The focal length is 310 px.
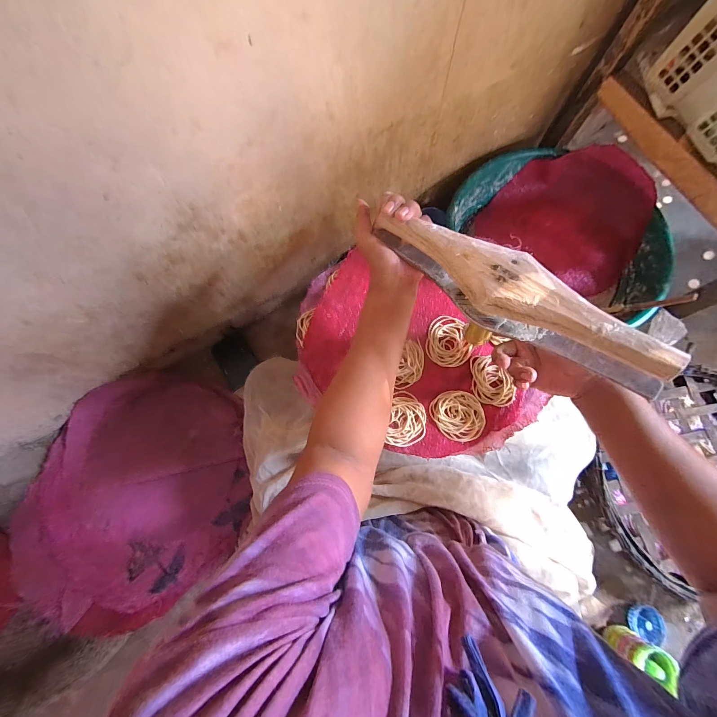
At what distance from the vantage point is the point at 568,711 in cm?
18.3

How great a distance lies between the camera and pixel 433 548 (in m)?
0.334

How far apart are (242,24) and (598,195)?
75.1 cm

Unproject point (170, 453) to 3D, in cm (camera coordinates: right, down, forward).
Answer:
(-40.3, 20.4, 66.4)

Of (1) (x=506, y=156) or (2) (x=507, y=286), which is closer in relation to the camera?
(2) (x=507, y=286)

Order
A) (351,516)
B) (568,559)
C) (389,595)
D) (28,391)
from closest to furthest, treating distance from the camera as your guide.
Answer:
(389,595)
(351,516)
(568,559)
(28,391)

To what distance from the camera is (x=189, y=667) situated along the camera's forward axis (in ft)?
0.494

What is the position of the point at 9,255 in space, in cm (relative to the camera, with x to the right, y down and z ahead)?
(-41.3, -12.2, 36.6)

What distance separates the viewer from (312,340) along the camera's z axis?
465 mm

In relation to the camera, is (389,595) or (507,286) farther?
(507,286)

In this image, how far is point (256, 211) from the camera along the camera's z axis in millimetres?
496

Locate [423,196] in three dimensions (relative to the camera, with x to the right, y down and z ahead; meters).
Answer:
(0.148, -0.369, 0.705)

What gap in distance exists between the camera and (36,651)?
0.612 meters

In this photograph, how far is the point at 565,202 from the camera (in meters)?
0.717

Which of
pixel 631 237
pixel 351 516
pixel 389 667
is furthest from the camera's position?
pixel 631 237

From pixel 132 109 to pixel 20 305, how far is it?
12.48 inches

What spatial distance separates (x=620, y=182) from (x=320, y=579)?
35.68 inches

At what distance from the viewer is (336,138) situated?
463 mm

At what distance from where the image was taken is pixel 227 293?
2.041 ft

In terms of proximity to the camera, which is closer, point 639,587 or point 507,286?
point 507,286

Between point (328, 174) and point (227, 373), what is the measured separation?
1.581 feet

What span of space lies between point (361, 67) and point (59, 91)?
326mm

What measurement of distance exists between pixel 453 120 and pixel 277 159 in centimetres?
34.7
